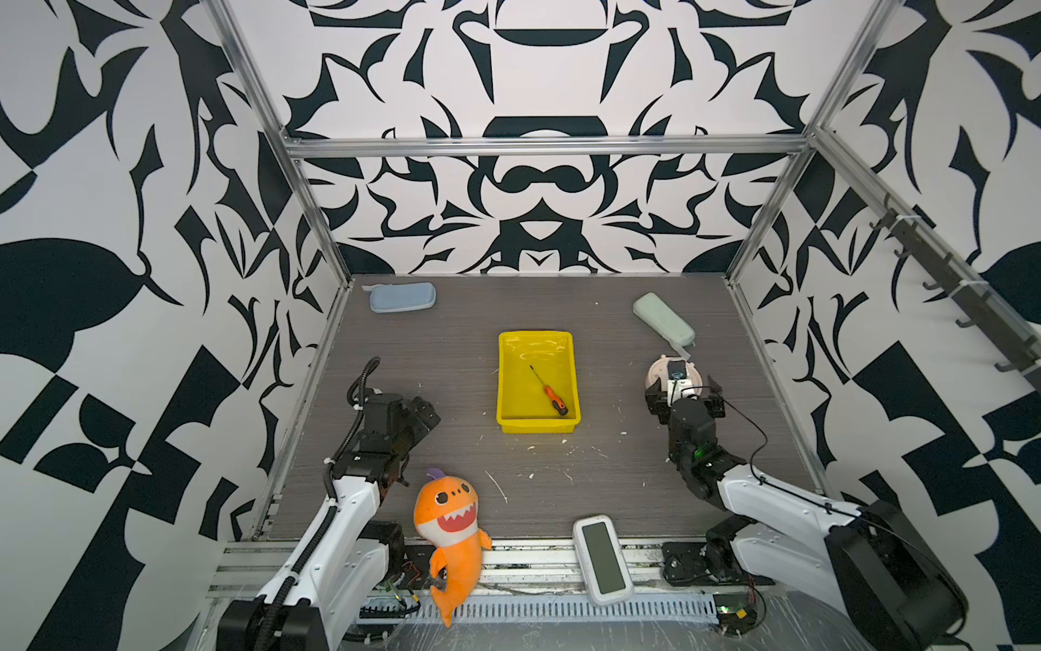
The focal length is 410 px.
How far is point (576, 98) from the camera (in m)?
0.892
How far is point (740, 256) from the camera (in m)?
1.201
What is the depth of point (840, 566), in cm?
43.8
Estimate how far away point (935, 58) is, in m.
0.680
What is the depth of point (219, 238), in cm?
77.3
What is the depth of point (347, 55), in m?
0.820
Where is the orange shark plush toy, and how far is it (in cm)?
(445, 508), 74.1 cm
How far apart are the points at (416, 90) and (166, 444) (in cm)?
79.2
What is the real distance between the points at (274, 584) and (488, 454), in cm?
50.1
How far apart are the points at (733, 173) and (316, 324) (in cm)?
119.2
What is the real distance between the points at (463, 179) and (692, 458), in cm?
81.0
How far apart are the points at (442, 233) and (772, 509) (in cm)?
97.1
